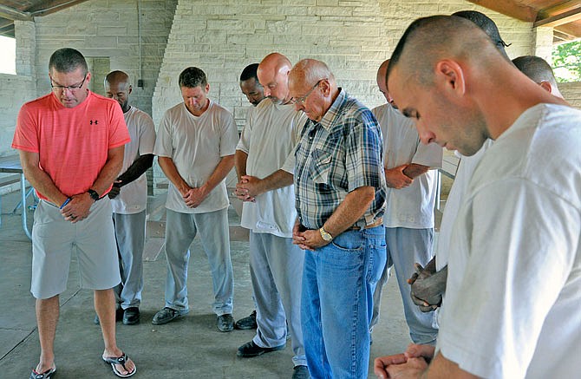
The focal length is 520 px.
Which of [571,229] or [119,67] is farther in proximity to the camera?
[119,67]

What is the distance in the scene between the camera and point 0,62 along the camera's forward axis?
8.86 metres

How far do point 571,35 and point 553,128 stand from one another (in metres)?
9.29

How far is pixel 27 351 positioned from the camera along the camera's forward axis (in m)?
3.06

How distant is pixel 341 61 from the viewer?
24.7 ft

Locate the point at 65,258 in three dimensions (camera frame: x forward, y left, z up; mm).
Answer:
(2666, 1162, -358)

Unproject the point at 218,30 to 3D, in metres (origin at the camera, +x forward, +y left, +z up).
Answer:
(7.56, 1.05, 2.32)

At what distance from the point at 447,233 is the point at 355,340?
1.01 meters

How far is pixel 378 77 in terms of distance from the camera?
122 inches

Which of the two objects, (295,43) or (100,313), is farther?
(295,43)

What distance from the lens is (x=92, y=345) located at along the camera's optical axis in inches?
124

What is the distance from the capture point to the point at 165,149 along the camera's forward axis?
11.3 feet

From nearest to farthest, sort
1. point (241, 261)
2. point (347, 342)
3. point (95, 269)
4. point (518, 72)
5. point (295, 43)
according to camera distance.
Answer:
point (518, 72)
point (347, 342)
point (95, 269)
point (241, 261)
point (295, 43)

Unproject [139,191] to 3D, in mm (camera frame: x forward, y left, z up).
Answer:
(3543, 1038, -12)

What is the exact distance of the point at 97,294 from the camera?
278 centimetres

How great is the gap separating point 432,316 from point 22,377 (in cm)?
228

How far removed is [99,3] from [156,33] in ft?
3.50

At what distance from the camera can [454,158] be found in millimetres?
6609

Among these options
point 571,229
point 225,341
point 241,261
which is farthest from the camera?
point 241,261

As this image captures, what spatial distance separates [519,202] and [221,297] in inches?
117

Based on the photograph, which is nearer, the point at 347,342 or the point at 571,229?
the point at 571,229

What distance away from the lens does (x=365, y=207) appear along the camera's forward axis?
2.00 m

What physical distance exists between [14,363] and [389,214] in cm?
229
